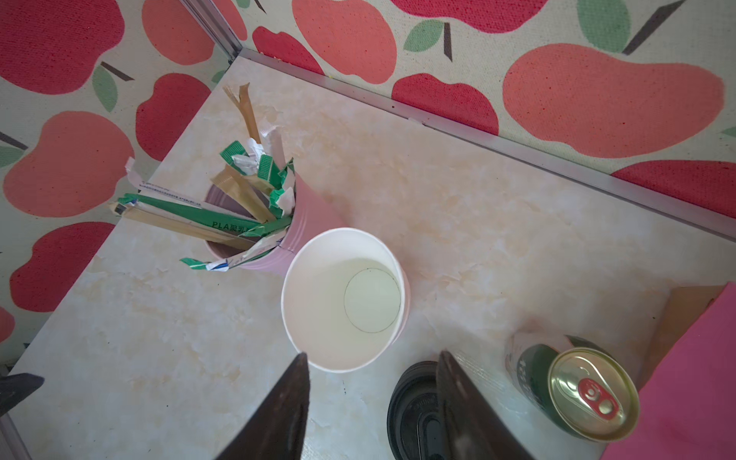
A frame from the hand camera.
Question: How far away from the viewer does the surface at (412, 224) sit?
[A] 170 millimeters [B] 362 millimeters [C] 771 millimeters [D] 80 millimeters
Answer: B

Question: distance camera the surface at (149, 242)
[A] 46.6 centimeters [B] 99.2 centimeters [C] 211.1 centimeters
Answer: A

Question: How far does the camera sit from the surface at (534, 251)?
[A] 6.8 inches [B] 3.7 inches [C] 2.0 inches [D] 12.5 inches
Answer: D

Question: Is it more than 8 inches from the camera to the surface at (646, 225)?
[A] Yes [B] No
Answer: A

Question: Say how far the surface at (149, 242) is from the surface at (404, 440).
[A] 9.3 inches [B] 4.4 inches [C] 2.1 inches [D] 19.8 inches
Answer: D

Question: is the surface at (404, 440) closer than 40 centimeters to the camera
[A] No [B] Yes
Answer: B

